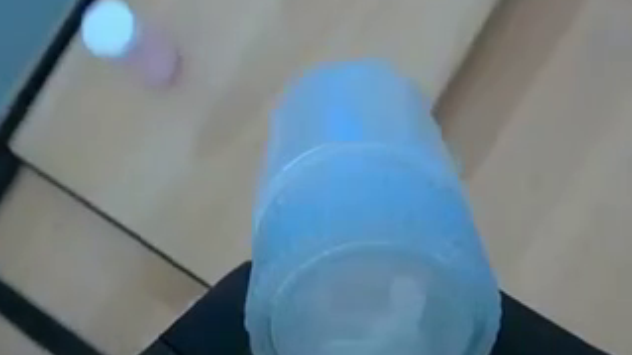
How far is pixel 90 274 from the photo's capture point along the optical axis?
399mm

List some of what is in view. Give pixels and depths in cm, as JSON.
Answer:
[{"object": "whitish medicine bottle", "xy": [371, 290], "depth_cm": 7.3}]

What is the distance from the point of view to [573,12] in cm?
36.5

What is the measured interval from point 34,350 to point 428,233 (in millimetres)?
393

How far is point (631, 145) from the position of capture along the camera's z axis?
0.353 metres

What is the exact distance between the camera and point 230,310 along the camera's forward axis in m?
0.083

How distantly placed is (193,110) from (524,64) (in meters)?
0.188

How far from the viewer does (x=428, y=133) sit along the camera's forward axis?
0.103 metres

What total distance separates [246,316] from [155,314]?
1.089 ft

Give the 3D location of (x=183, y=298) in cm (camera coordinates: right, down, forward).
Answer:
(-8.1, 7.3, 38.7)

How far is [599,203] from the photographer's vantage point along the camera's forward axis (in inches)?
13.87

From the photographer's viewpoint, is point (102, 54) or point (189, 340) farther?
point (102, 54)

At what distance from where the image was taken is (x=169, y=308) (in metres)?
0.388

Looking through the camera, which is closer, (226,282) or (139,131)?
(226,282)

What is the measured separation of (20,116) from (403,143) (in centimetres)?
34.9

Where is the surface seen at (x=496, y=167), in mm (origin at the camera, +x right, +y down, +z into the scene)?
(101, -6, 364)

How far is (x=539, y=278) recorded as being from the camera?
353 mm

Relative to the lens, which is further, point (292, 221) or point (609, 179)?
point (609, 179)
